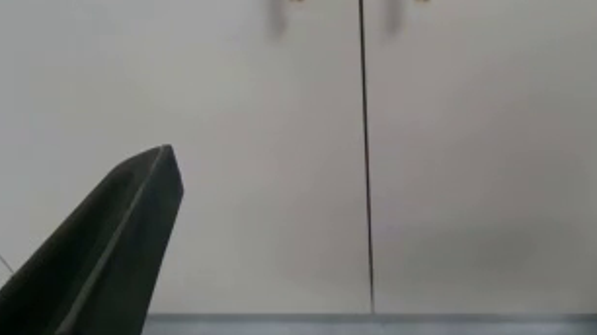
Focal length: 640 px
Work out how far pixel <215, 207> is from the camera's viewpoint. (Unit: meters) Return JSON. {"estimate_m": 0.593}
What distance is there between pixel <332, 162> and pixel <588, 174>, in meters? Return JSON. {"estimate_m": 0.223}
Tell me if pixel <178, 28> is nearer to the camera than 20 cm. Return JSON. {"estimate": false}
